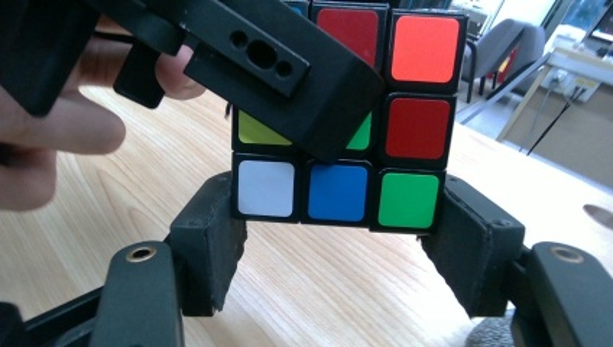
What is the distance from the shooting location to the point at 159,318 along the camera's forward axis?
1.86 inches

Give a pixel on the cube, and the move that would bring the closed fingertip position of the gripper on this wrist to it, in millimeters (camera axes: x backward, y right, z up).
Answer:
(412, 123), offset (36, 17, 21)

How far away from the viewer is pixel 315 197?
0.265 feet

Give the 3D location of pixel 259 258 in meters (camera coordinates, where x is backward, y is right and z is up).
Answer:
(-0.204, -0.030, -0.054)

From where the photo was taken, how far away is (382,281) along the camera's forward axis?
21.0 cm

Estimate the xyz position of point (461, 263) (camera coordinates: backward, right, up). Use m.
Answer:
(-0.076, 0.038, -0.022)

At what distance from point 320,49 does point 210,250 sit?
50mm

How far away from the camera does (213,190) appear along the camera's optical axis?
0.083 meters

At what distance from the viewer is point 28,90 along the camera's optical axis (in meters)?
0.075

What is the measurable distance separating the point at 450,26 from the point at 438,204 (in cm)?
4.3

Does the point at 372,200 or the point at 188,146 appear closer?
the point at 372,200

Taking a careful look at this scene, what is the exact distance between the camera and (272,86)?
6.7 cm

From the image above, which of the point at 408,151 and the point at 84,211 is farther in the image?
the point at 84,211

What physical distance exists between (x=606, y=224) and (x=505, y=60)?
3.522m

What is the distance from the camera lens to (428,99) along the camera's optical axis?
0.074 meters

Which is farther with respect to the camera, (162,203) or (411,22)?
(162,203)

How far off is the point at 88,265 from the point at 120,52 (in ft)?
0.393

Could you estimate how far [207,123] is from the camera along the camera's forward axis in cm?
32.7
